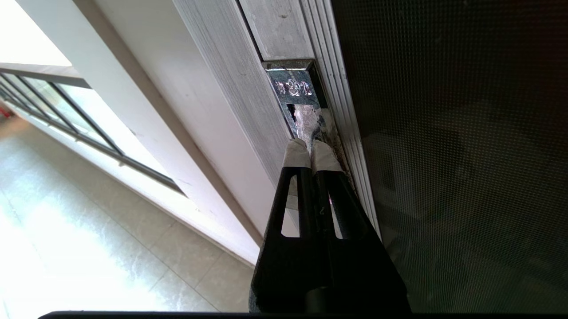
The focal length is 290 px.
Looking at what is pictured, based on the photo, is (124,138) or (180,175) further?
(124,138)

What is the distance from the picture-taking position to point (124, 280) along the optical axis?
78.27 inches

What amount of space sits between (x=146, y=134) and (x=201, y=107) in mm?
419

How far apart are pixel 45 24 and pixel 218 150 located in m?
0.562

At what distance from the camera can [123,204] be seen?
2.599 m

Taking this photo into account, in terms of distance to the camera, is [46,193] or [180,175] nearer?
[180,175]

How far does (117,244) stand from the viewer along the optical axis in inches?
89.25

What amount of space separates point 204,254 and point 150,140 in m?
1.139

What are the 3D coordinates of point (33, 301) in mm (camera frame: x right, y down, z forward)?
(-1873, 1063, 2134)

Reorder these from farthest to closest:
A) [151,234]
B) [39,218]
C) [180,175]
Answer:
[39,218]
[151,234]
[180,175]

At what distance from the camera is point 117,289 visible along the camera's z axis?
194.6cm

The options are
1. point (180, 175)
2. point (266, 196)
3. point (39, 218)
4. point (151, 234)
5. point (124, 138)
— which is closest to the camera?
point (266, 196)

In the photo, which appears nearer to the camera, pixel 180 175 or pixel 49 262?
pixel 180 175

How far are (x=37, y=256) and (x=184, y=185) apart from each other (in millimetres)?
2263

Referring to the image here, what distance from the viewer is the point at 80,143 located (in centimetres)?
279.1

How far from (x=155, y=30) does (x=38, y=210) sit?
356.0 centimetres

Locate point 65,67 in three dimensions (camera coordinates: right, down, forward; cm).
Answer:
(-100.4, -42.2, 131.1)

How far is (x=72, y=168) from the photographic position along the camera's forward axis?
3.380 metres

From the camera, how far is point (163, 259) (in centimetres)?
199.5

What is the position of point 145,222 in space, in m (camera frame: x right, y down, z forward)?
(-1.134, 0.515, 2.345)

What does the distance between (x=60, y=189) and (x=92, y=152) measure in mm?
978

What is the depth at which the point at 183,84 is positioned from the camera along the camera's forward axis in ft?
2.044

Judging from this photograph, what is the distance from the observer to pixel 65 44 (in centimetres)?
79.2
